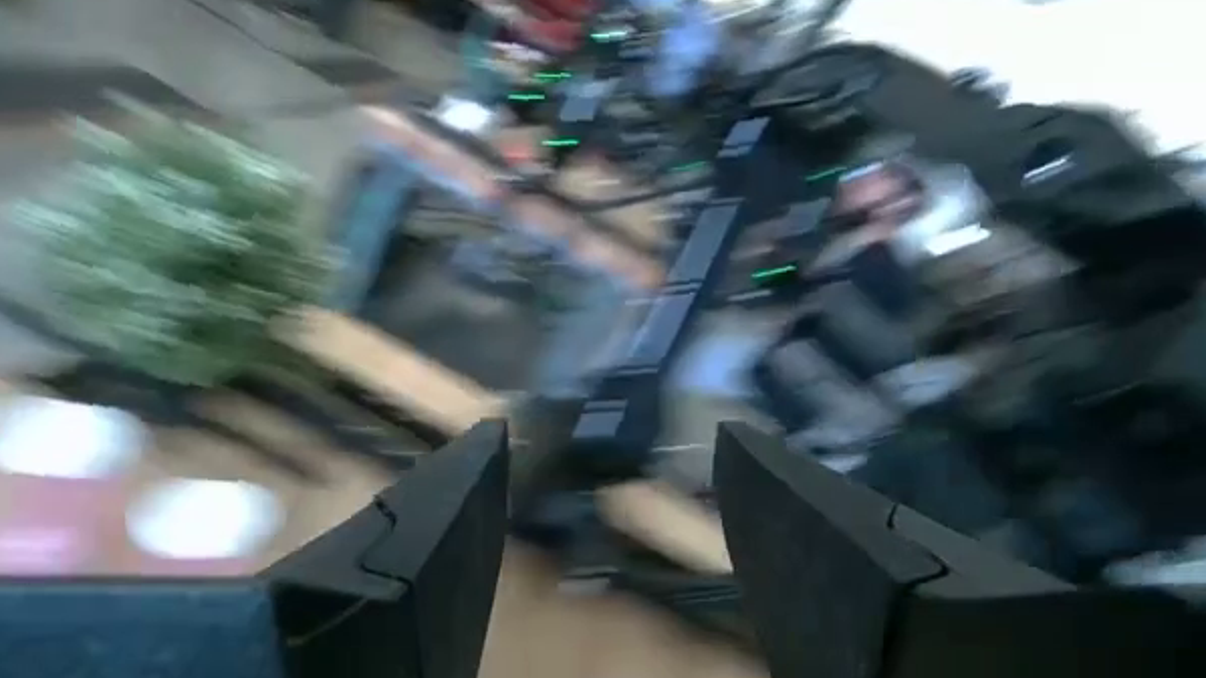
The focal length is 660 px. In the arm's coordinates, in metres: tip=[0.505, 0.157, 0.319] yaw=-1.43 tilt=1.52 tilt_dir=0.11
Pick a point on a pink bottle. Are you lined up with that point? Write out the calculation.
Pink bottle: pixel (57, 446)
Spot straight below the gripper: below the image
Offset right in the image ≈ -0.148 m
Offset up in the image ≈ 0.139 m
Image right, in the arm's axes = (cos(yaw), sin(yaw)) = (cos(-1.43), sin(-1.43)) = (0.140, -0.990)
Image up, in the arm's axes = (-sin(yaw), cos(yaw)) = (0.990, 0.140)
Move = offset right × image right + offset up × image up = -0.148 × (0.140, -0.990) + 0.139 × (0.990, 0.140) = (0.117, 0.166) m
Goal = tip + move = (0.505, 0.157) + (0.117, 0.166) = (0.622, 0.323) m
Length of the move = √(0.117² + 0.166²) = 0.203 m
Lined up (within 0.02 m)? 0.203 ≥ 0.02, so no
